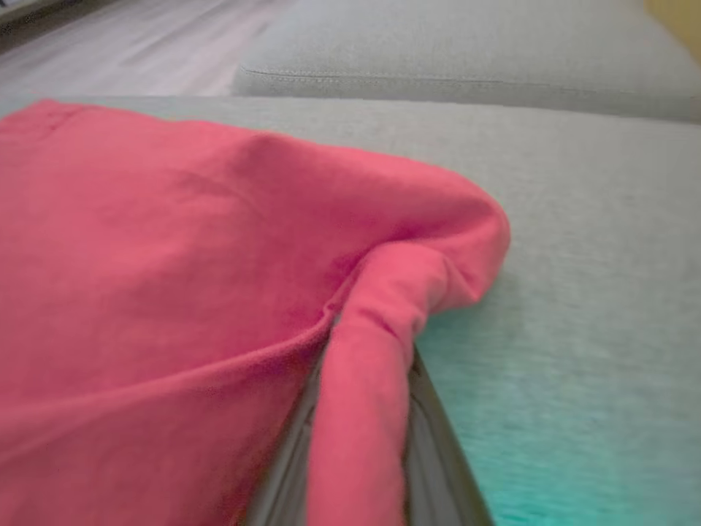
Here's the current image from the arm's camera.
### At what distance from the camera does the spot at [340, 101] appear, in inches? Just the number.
10.1

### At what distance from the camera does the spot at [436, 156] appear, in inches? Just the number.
7.6

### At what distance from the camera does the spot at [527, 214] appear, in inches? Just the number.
6.1

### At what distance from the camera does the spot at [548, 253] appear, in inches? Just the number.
5.4

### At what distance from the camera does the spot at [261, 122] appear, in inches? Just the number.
9.2

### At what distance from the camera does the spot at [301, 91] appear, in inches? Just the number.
16.1

